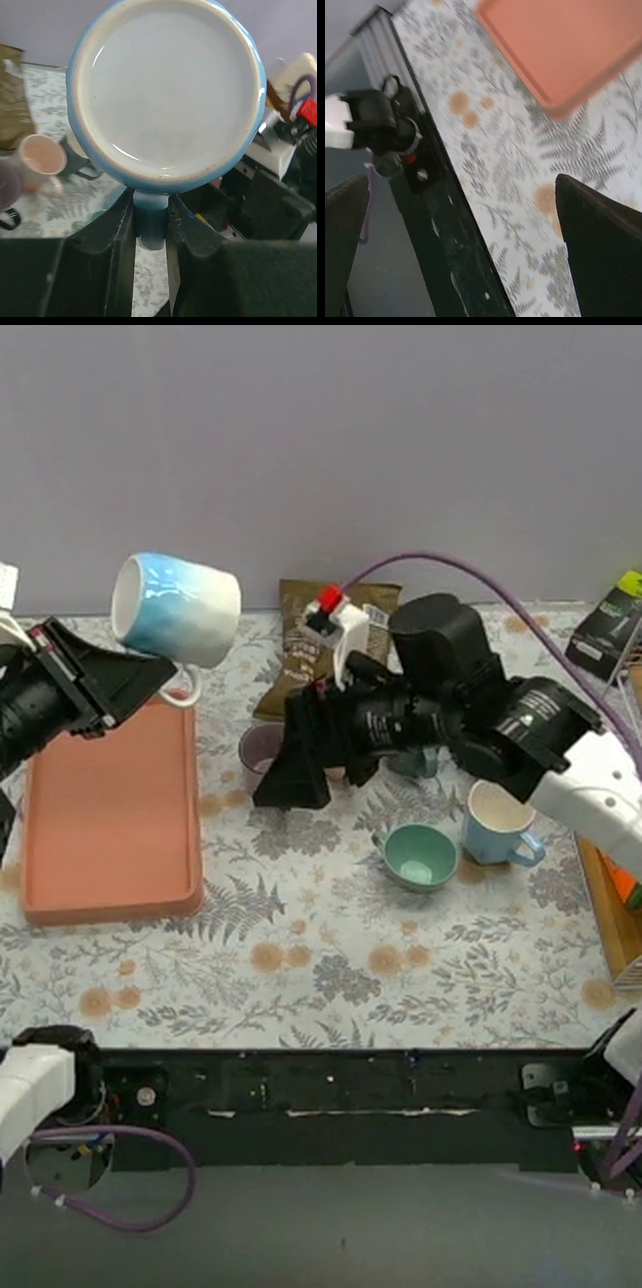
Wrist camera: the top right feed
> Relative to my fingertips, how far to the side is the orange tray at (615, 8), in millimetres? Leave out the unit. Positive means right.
197
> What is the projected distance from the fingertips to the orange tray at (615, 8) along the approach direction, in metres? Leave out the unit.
0.323
